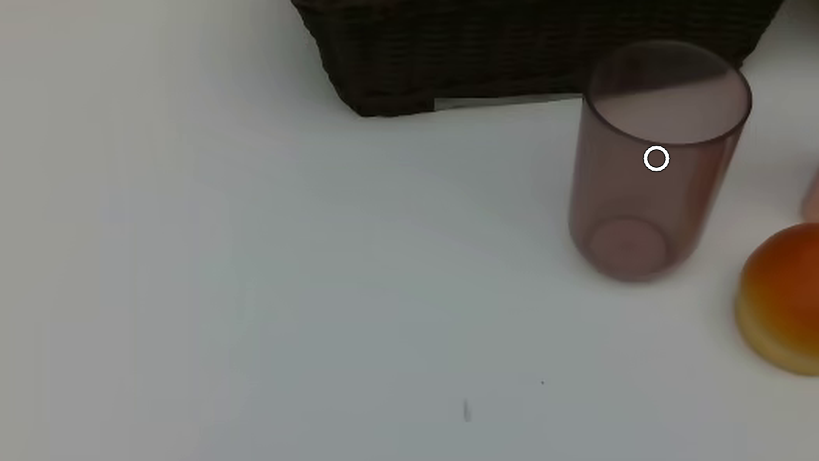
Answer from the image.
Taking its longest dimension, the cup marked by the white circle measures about 5 inches.
